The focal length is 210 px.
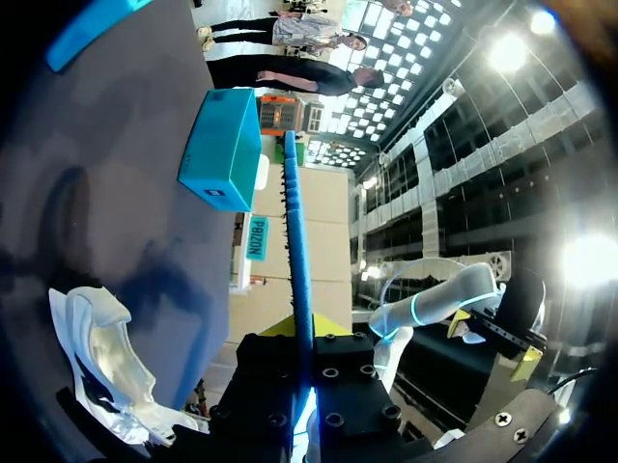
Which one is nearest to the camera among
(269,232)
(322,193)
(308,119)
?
(269,232)

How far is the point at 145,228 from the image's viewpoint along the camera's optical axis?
0.304m

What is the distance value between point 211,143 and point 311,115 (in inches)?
135.60

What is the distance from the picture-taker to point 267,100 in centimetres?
298.5

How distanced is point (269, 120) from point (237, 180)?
3.142 metres

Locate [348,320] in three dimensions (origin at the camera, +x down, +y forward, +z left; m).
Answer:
(1.010, 2.266, -0.488)

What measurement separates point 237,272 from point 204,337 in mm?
1299

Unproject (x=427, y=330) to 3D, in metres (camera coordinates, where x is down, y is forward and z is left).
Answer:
(2.434, 4.213, -3.103)

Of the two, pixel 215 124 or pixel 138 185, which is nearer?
pixel 138 185

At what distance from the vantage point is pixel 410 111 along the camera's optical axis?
201.44 inches

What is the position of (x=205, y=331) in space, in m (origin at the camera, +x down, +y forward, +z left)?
(0.362, 0.648, 0.389)

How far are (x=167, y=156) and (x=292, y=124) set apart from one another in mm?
3538

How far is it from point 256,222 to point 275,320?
3.697ft

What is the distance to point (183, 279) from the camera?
49.2 centimetres

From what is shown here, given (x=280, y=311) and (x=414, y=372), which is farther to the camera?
(x=414, y=372)

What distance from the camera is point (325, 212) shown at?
8.848ft

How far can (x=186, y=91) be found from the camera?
329 millimetres

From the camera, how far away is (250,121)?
61.4 cm

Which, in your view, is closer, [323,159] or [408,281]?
[408,281]

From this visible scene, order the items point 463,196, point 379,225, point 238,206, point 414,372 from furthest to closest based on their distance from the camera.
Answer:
point 379,225
point 414,372
point 463,196
point 238,206

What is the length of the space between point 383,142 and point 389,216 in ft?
9.734

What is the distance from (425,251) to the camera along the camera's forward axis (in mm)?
4554

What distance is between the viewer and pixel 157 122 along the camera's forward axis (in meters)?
0.271
